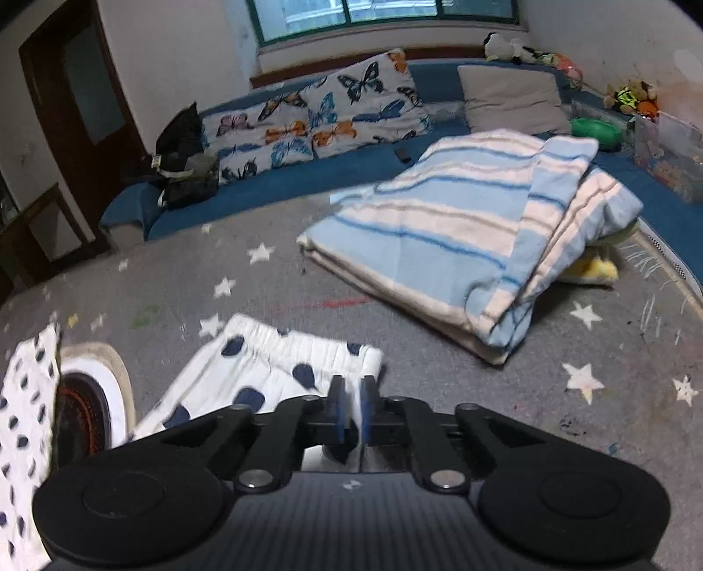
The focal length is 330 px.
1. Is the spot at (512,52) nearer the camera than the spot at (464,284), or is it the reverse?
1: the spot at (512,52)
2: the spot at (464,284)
2: the spot at (464,284)
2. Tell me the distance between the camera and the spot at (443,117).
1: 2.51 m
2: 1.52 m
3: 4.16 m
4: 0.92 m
2: 1.52 m
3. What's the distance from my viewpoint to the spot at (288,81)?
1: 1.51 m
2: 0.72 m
1: 1.51 m
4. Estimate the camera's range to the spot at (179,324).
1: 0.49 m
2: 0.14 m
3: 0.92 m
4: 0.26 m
4: 0.26 m
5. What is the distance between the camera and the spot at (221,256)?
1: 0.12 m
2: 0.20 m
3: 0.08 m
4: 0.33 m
4: 0.33 m
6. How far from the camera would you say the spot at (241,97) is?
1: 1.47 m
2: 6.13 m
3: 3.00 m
1: 1.47 m
